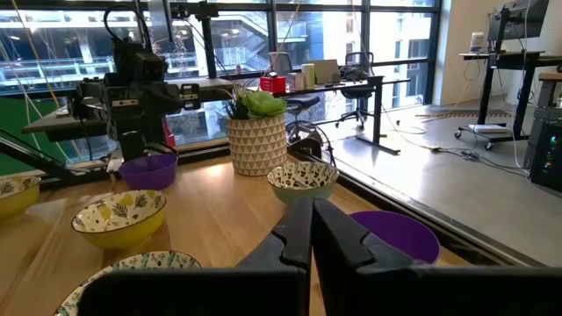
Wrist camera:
<question>How far ahead, along the approach direction, is the patterned mini bowl at pixel (301,179) from the gripper fingers? Answer in inches. Digits only.</question>
<answer>15.5</answer>
